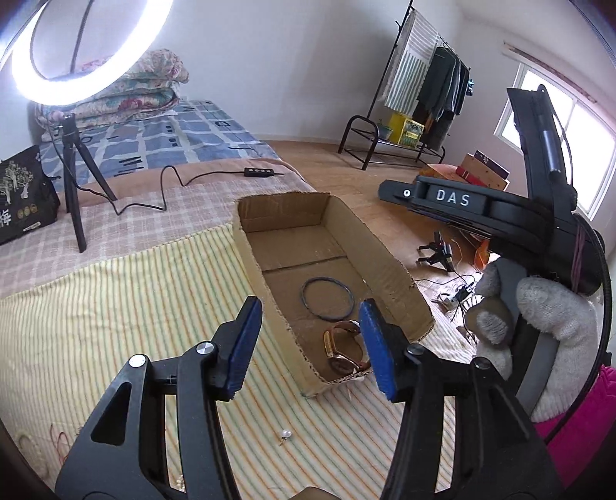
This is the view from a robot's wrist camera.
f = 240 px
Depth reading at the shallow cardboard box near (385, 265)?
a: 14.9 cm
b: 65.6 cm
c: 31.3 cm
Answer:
c
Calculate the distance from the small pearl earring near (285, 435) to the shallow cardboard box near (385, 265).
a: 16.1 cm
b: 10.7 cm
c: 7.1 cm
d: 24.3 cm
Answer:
d
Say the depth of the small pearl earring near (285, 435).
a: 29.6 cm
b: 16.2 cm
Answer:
b
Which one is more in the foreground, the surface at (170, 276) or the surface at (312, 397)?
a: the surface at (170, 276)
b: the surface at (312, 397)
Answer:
b
